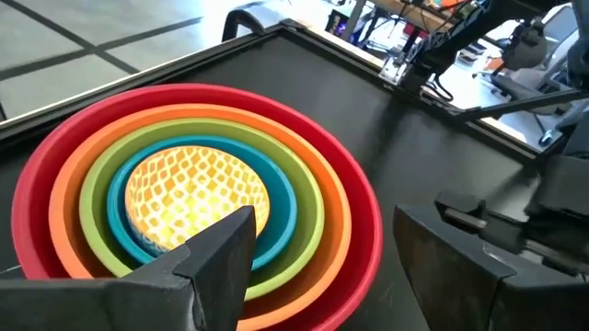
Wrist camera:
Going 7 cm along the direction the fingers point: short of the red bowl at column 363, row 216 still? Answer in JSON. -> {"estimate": true}
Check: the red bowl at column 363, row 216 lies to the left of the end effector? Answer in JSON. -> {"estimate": false}
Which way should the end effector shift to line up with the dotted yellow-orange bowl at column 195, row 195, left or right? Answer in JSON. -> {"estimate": "left"}
